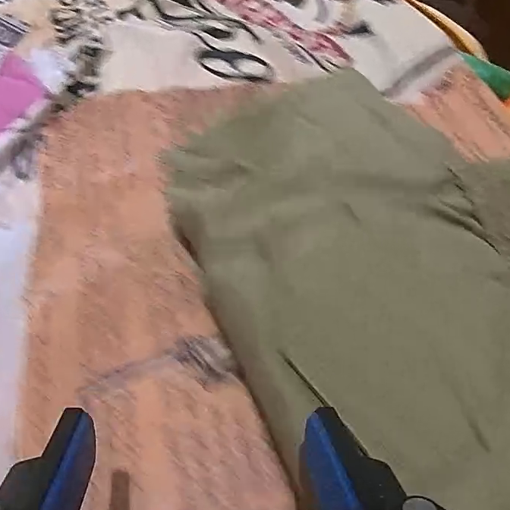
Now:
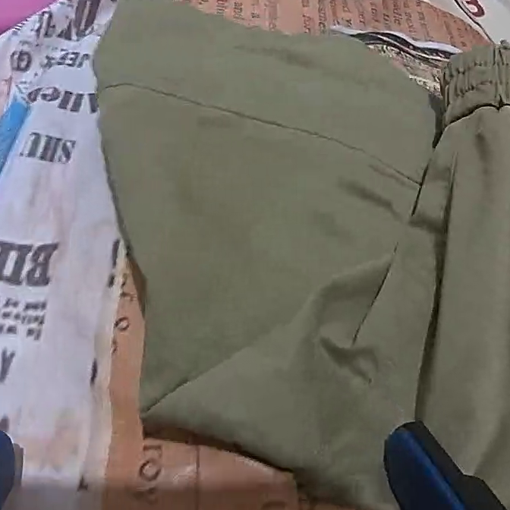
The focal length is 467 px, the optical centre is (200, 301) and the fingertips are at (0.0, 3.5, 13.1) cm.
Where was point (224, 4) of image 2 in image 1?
[80, 159]
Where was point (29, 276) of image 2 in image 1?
out of view
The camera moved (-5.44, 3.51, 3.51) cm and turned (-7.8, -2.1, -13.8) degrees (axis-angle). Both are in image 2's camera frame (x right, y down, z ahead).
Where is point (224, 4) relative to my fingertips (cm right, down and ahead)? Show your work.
Match in image 1: (80, 159)
Lens distortion: too large to triangulate
Estimated depth ≈ 25.4 cm
Right of the camera ≈ 1.5 cm
Down from the camera ≈ -18.9 cm
Offset = (right, down, depth) - fingertips = (1.5, -18.9, 25.4) - (0.0, 3.5, 13.1) = (1.5, -22.4, 12.3) cm
Would the fingertips close on that exact spot? no
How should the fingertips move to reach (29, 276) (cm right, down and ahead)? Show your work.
Match in image 1: out of view, so can't triangulate
Estimated depth ≈ 15.5 cm
Right of the camera ≈ -6.0 cm
Down from the camera ≈ -0.9 cm
Offset = (right, down, depth) - fingertips = (-6.0, -0.9, 15.5) - (0.0, 3.5, 13.1) = (-6.0, -4.4, 2.4) cm
Would the fingertips close on that exact spot? no
